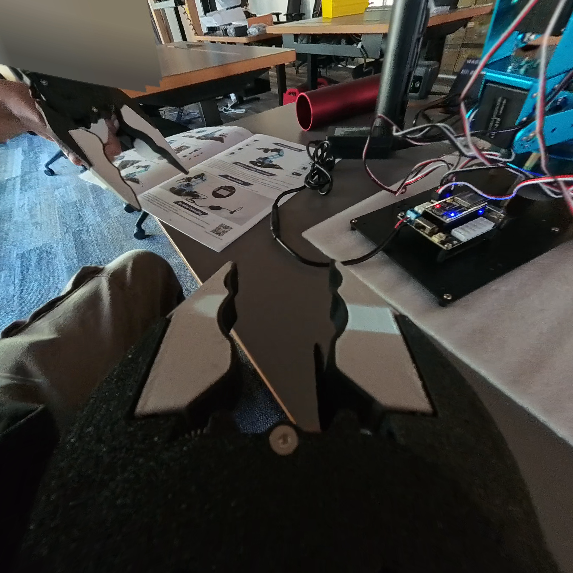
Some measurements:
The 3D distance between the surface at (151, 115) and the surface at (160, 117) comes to 4.2 inches.
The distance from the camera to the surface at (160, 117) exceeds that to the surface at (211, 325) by 52.3 inches.
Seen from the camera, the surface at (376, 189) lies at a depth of 12.8 inches.
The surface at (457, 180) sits 12.0 inches from the camera.
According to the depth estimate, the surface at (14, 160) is 103.2 inches from the camera.
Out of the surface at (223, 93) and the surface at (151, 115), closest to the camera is the surface at (223, 93).
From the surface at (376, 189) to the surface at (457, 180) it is 3.8 inches.
